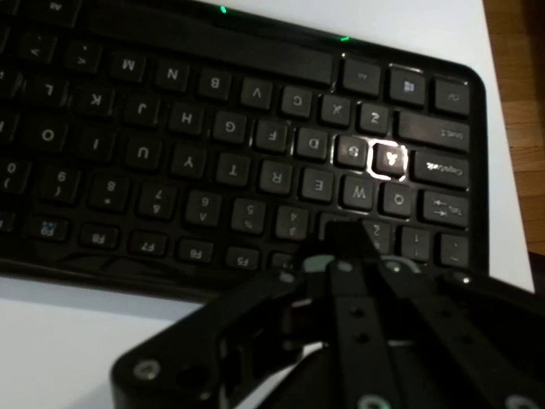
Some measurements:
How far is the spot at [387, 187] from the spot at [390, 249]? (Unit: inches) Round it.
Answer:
It's about 1 inch.
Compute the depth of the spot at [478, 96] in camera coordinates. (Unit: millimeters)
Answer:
I'd estimate 216 millimeters.
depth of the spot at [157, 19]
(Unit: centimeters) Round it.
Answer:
Around 19 centimeters.
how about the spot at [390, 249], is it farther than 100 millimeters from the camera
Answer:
Yep.
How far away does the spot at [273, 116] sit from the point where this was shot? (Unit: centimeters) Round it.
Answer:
It's 19 centimeters away.
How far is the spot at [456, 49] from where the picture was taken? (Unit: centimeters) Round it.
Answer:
I'd estimate 23 centimeters.
